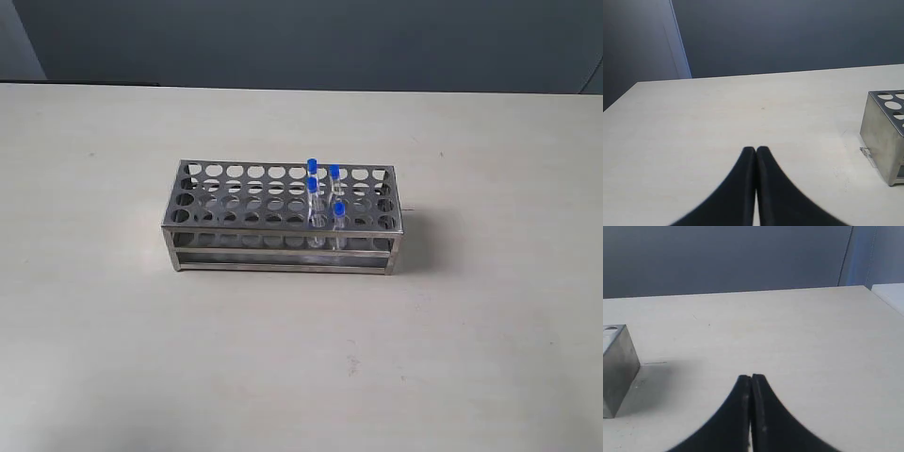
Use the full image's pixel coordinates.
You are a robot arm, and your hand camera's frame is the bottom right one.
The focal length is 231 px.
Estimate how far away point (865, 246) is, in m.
0.839
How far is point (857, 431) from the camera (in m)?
0.297
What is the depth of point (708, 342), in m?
0.467
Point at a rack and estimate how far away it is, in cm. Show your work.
Pixel: (617, 367)
Endpoints: (621, 325), (621, 403)
Span in the image = 403 - 325 = 78 px
True span ≈ 11.6 cm
Distance = focal length * true span / span in the image = 231 * 11.6 / 78 = 34.4 cm
